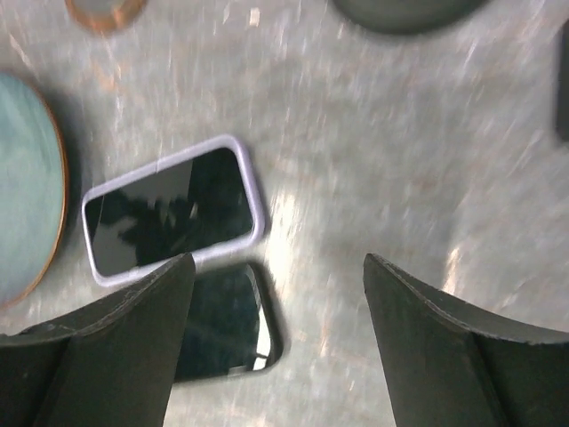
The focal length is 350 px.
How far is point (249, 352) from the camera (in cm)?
23.1
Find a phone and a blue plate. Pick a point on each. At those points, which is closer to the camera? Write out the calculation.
Phone: pixel (192, 202), depth: about 24.7 cm
Blue plate: pixel (32, 156), depth: about 30.3 cm
Compare the depths: 24.7 < 30.3
Closer: phone
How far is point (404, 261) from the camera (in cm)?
21.0
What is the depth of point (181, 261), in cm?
13.4
